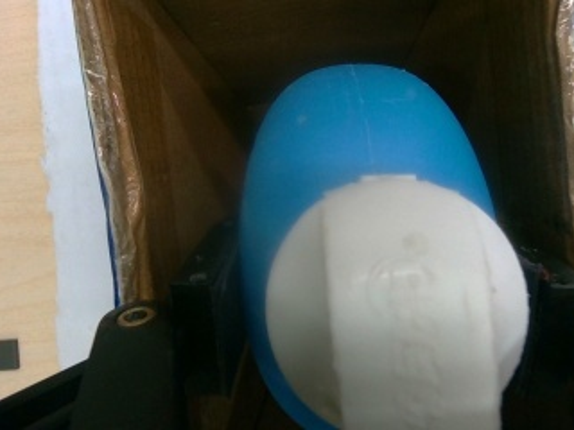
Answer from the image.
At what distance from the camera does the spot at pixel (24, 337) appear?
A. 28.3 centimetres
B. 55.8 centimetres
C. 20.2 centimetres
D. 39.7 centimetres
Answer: A
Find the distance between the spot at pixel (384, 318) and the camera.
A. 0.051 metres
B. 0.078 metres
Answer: A
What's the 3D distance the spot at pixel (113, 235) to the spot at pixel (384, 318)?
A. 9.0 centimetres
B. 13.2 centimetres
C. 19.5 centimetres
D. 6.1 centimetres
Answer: D
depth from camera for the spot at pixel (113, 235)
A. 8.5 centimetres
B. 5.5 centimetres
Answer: A
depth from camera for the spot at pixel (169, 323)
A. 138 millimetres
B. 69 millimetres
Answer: B
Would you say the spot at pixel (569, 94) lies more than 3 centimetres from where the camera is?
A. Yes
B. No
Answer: A
